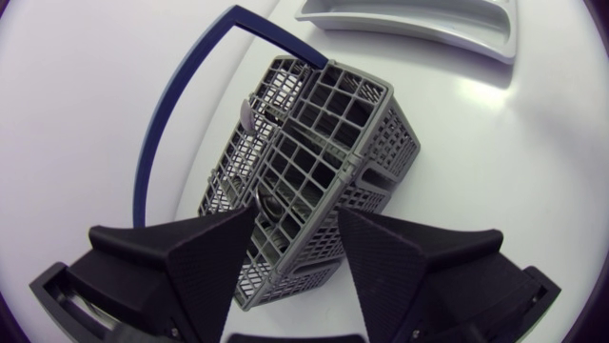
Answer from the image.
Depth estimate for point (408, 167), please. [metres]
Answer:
0.206 m
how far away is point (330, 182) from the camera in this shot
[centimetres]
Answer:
14.0 cm
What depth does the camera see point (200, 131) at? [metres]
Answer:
0.607 m
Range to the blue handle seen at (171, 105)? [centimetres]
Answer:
11.4 cm
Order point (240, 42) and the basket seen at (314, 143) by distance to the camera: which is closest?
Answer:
the basket seen at (314, 143)
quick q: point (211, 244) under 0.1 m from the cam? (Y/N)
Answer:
Y
